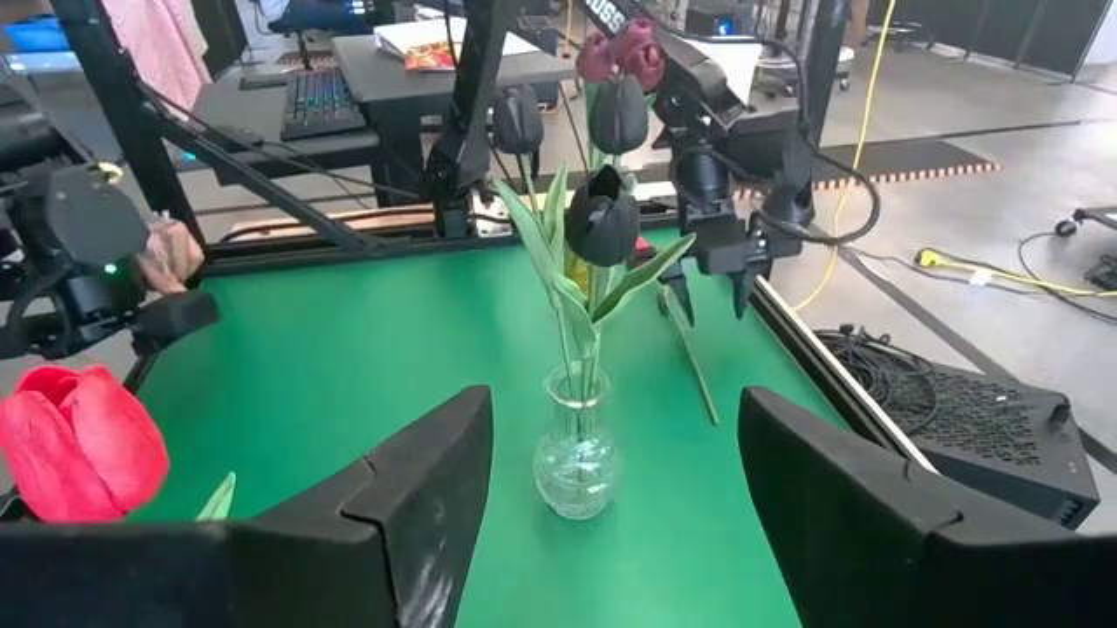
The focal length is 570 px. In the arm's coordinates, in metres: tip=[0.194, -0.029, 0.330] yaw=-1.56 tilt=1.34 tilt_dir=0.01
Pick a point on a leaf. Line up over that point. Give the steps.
Leaf: pixel (641, 276)
Going straight down, the gripper lands: below the picture
Offset right in the picture ≈ 0.029 m
Offset up in the picture ≈ 0.188 m
Picture right, in the arm's axes = (cos(yaw), sin(yaw)) = (cos(-1.56), sin(-1.56)) = (0.011, -1.000)
Picture up, in the arm's axes = (-sin(yaw), cos(yaw)) = (1.000, 0.011)
Move = offset right × picture right + offset up × picture up = 0.029 × (0.011, -1.000) + 0.188 × (1.000, 0.011) = (0.188, -0.027) m
Target = tip + move = (0.194, -0.029) + (0.188, -0.027) = (0.382, -0.056) m
Distance to move = √(0.188² + (-0.027)²) = 0.190 m
Lined up before the move (within 0.02 m)? 0.190 ≥ 0.02, so no
